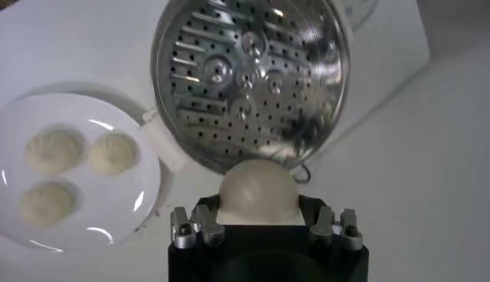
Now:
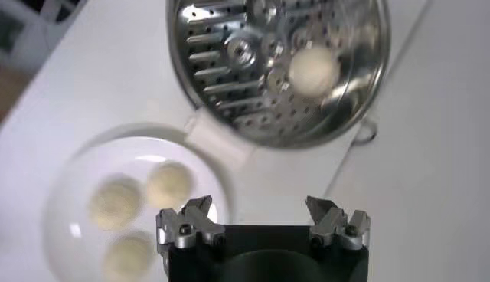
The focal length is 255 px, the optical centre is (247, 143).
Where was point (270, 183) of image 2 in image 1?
[206, 184]
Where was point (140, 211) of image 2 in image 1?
[77, 166]
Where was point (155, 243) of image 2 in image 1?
[80, 199]
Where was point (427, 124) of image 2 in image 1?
[357, 185]
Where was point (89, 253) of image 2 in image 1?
[10, 187]
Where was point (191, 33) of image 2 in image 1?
[181, 38]
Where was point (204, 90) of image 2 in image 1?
[172, 92]
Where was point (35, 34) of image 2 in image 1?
out of view
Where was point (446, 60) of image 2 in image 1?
[393, 139]
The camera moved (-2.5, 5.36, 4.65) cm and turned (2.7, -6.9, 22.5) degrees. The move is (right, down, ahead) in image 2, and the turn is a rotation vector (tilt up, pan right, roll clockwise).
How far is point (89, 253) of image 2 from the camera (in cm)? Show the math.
Match in image 1: (10, 187)
Lens distortion: small
Without the rotation = (10, 187) rotated by (-2.7, 6.9, -22.5) degrees = (91, 270)
Shift in y = 270 - 253 = 17 px
Pixels from centre = 270 - 143 = 127 px
Depth = (focal length · move down - pixels from centre · move ahead) / shift = (255 · 5.36 - 127 · 4.65) / 17 = (1366.8 - 590.55) / 17 = 776.25 / 17 = 45.7 cm
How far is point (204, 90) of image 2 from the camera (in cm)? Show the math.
Match in image 1: (172, 92)
Lens distortion: small
Without the rotation = (172, 92) rotated by (-2.7, 6.9, -22.5) degrees = (193, 131)
Shift in y = 131 - 90 = 41 px
Pixels from centre = 131 - 143 = -12 px
Depth = (focal length · move down - pixels from centre · move ahead) / shift = (255 · 5.36 - (-12) · 4.65) / 41 = (1366.8 - (-55.8)) / 41 = 1422.6 / 41 = 34.7 cm
